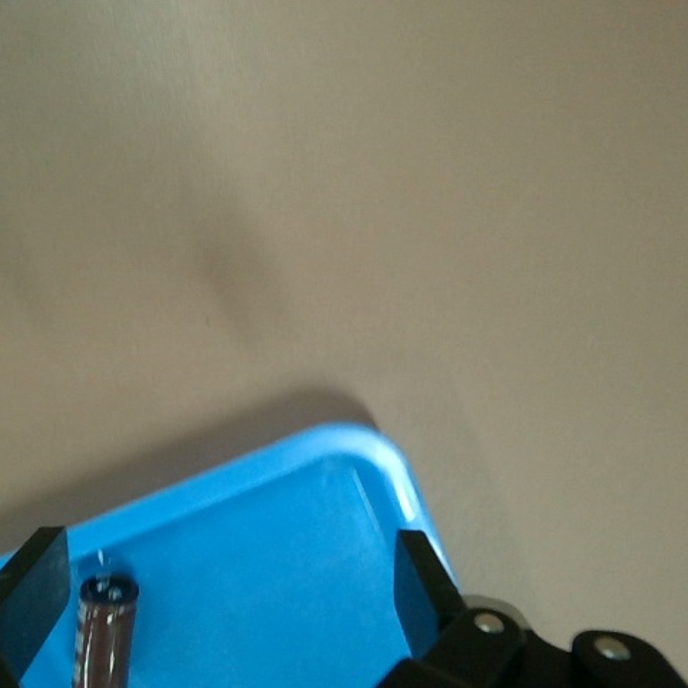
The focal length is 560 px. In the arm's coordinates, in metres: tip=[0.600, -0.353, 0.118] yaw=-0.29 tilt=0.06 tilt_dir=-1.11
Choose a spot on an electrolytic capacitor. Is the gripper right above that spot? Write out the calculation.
Electrolytic capacitor: at (108, 595)
Where the gripper would land: (237, 462)
Gap right in the image ≈ -0.066 m
Gap up in the image ≈ -0.071 m
Image right, in the arm's axes = (cos(yaw), sin(yaw)) = (cos(-0.29), sin(-0.29)) = (0.958, -0.286)
Image up, in the arm's axes = (-sin(yaw), cos(yaw)) = (0.286, 0.958)
Move = gap right · image right + gap up · image up = -0.066 · (0.958, -0.286) + (-0.071) · (0.286, 0.958) = (-0.084, -0.049) m
Goal = tip + move = (0.600, -0.353) + (-0.084, -0.049) = (0.516, -0.402) m
Length of the move = √((-0.084)² + (-0.049)²) = 0.097 m
Lined up (within 0.02 m)? 0.097 ≥ 0.02, so no
